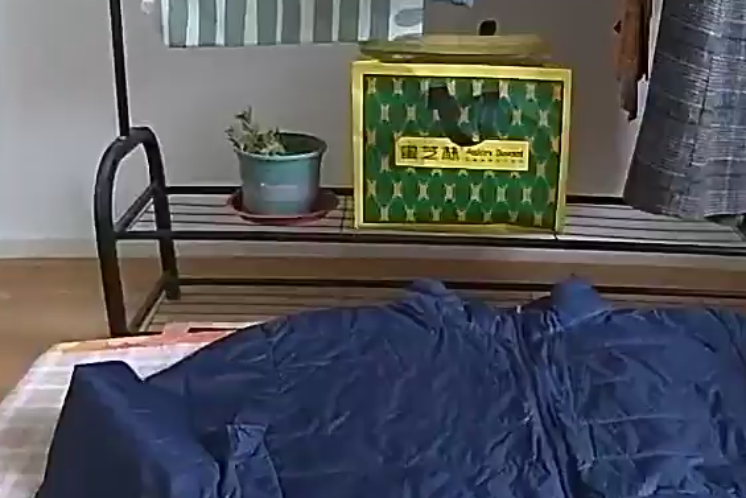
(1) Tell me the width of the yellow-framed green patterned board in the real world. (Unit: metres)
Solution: 0.36
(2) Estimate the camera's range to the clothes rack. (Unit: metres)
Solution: 1.48
